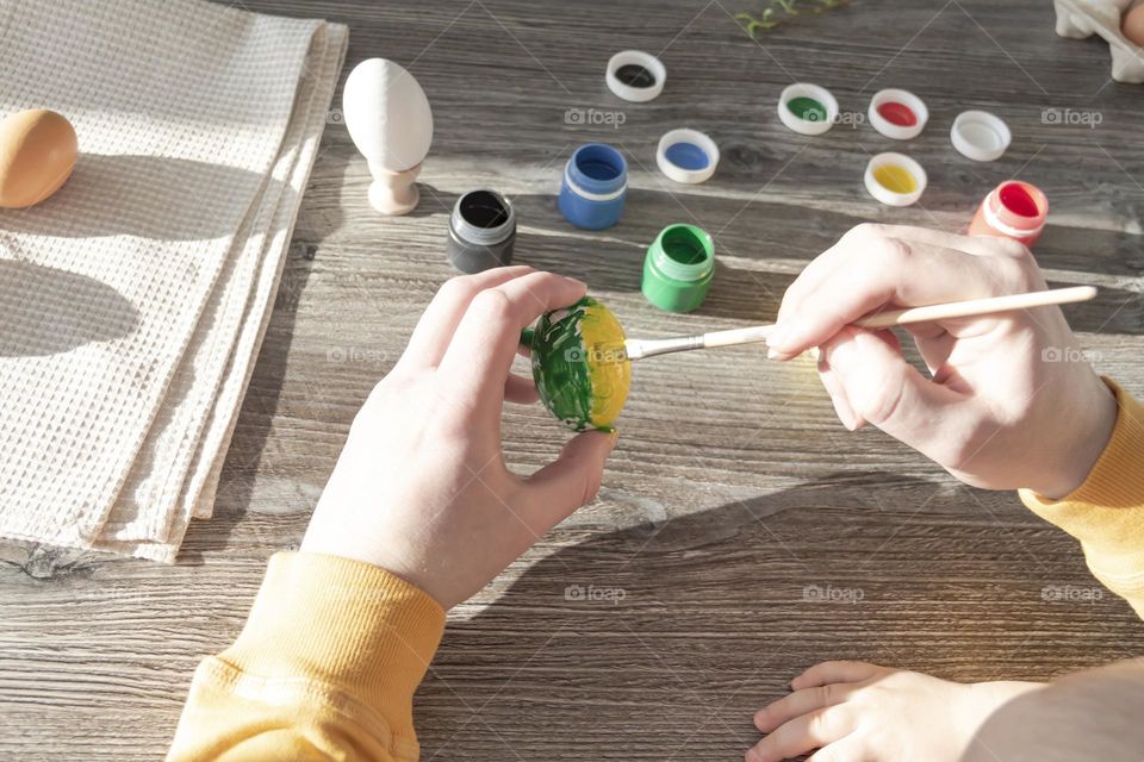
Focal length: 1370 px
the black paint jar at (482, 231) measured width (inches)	1.2
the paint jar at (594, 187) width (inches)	1.2
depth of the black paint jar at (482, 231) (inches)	24.0
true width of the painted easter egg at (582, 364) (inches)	1.5
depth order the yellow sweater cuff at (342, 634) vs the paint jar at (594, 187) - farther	paint jar
